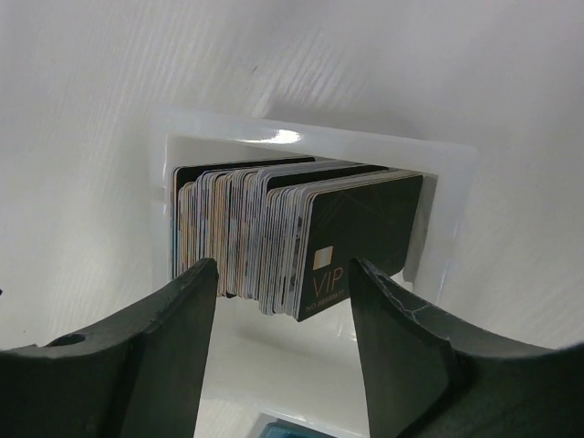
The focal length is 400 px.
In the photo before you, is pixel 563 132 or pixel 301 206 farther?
pixel 563 132

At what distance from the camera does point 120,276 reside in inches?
11.23

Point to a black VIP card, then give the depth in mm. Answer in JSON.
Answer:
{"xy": [361, 237], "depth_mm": 171}

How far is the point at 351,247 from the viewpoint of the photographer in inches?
6.63

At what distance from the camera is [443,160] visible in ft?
0.42

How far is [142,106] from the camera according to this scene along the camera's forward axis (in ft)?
0.78

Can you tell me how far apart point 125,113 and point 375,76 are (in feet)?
0.50

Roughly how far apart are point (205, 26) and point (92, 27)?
0.08 m

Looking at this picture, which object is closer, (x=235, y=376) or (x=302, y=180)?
(x=302, y=180)

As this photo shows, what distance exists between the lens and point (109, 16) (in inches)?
8.98

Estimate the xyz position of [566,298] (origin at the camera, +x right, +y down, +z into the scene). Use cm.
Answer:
(14.0, 4.1, 20.1)

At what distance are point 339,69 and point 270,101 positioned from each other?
0.134 ft

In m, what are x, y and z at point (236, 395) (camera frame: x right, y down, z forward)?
(-0.033, 0.104, 0.231)

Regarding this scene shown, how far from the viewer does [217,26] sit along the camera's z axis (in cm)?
21.2

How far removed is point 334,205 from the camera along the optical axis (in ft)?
0.50

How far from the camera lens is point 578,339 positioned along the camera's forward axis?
0.674 feet

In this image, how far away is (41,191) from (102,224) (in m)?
0.06

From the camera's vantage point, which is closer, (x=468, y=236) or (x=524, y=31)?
(x=524, y=31)

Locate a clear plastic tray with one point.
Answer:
(448, 182)
